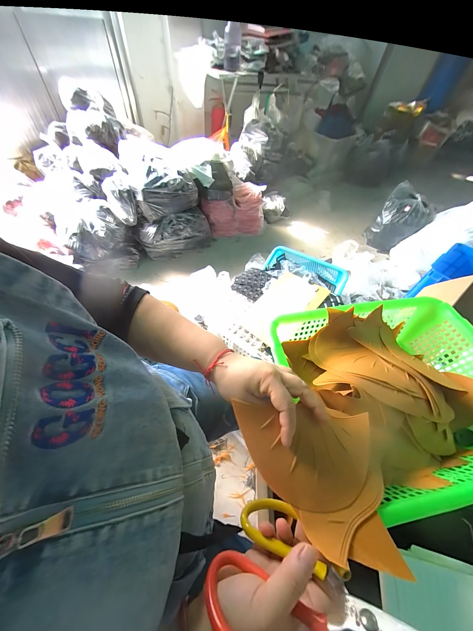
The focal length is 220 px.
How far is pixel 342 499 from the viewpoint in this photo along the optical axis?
0.24m

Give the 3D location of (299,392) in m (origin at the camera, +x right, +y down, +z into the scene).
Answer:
(0.076, 0.093, 0.270)

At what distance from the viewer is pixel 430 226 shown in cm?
137.6

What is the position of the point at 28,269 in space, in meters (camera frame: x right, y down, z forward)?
(-0.170, -0.037, 0.183)

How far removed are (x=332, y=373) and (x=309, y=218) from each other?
1.78 meters

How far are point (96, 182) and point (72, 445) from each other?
1.56m

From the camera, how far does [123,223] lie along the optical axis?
1240 mm

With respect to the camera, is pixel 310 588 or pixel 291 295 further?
pixel 291 295

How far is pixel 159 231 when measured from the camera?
1.27m

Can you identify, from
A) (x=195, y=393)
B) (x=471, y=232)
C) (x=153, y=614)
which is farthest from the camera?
(x=471, y=232)

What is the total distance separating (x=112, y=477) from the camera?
7.07 inches

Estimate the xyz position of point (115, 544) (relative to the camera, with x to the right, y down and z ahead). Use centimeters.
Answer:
(-8.9, 16.8, 16.4)

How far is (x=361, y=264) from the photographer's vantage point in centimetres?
142.3

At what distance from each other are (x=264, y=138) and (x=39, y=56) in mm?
1773

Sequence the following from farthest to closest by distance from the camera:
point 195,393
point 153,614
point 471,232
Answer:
point 471,232 → point 195,393 → point 153,614

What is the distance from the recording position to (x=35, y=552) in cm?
13.8

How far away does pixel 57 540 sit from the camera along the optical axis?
0.15 metres

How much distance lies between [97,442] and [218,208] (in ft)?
4.99

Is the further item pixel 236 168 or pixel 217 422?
pixel 236 168

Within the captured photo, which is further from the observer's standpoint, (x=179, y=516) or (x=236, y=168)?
(x=236, y=168)

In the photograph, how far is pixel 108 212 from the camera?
120.6 cm

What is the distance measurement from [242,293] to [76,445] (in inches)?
30.30

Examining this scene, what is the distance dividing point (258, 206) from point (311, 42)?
0.92 metres
